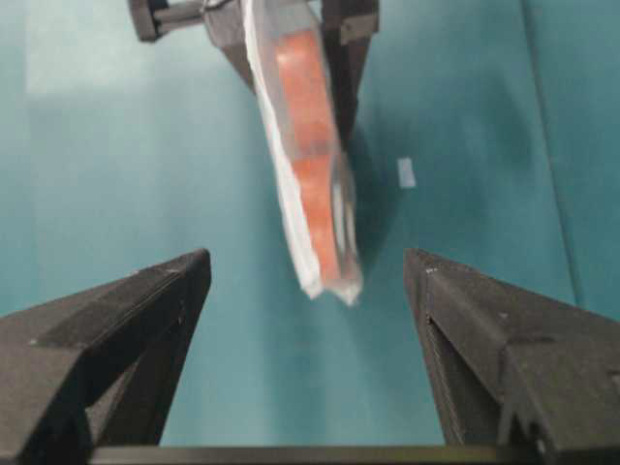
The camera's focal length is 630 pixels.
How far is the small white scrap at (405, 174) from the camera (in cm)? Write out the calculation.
Real span: about 1.9 cm
Edge pixels: (403, 158), (408, 188)
Span in pixels = sqrt((408 - 403)^2 + (188 - 158)^2) = 30 px
Depth = focal length * real span / span in pixels = 630 * 1.9 / 30 = 39.9 cm
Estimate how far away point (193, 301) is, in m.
0.150
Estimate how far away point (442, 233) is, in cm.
38.2
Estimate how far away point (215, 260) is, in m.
0.401
